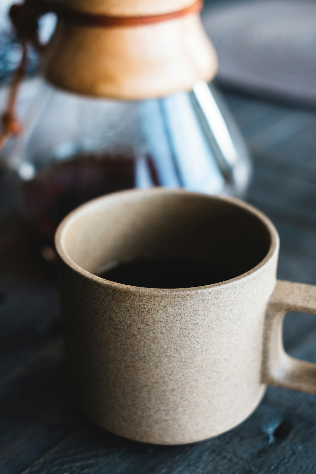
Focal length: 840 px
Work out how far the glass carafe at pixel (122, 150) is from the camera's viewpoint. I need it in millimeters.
About 447 millimeters.
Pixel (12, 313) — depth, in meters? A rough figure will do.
About 0.39 meters.
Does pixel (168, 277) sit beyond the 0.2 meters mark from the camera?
Yep.
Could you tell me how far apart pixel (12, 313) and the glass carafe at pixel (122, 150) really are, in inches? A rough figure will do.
About 4 inches.
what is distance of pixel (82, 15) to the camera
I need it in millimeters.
About 378 millimeters.
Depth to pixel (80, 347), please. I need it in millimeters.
About 315 millimeters.
